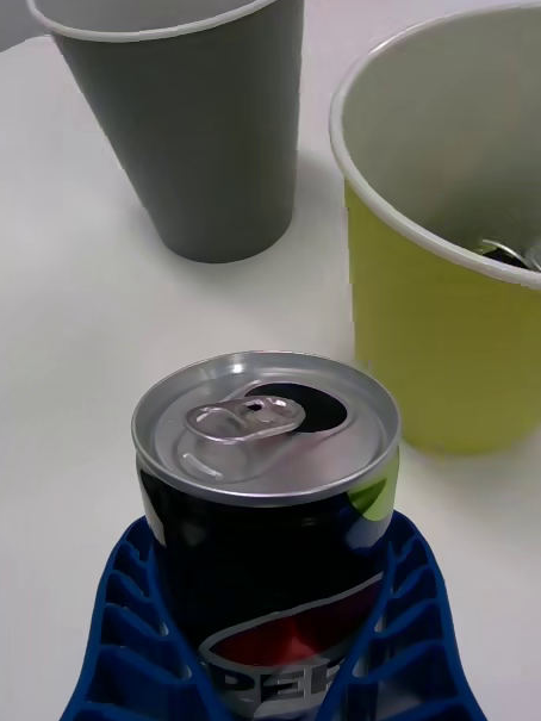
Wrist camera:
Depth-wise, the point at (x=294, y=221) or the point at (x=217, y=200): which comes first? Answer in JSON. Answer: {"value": "point at (x=217, y=200)"}
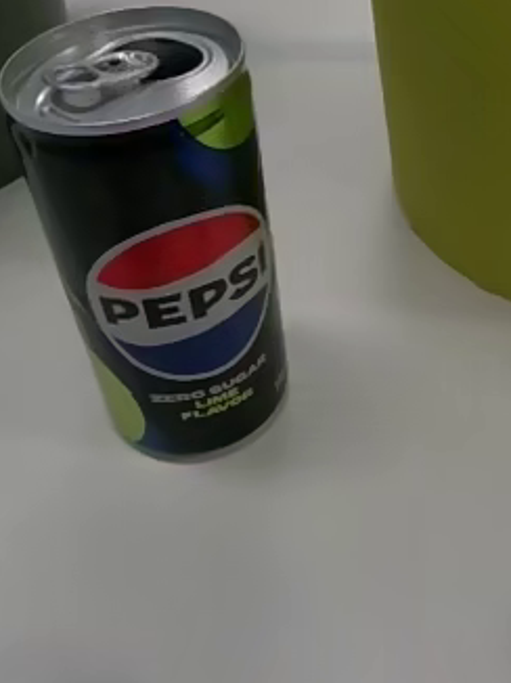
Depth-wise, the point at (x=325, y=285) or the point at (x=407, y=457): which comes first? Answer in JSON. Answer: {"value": "point at (x=407, y=457)"}
